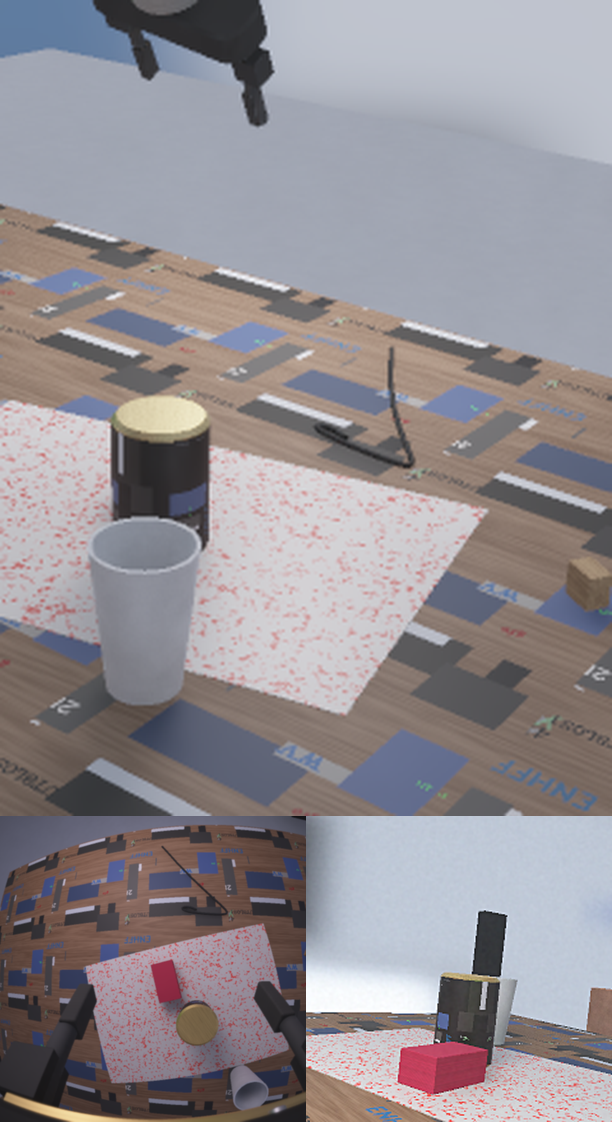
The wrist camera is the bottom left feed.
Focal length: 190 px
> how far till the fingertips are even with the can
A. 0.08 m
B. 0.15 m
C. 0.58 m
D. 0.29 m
B. 0.15 m
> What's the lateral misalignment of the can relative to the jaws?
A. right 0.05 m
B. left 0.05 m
A. right 0.05 m
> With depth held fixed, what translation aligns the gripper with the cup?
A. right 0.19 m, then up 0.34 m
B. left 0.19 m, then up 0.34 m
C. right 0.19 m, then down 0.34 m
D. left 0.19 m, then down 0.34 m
C. right 0.19 m, then down 0.34 m
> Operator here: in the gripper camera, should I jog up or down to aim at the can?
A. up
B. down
B. down
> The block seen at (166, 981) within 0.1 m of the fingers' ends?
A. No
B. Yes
A. No
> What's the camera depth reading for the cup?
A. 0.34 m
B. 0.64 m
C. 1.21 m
A. 0.34 m
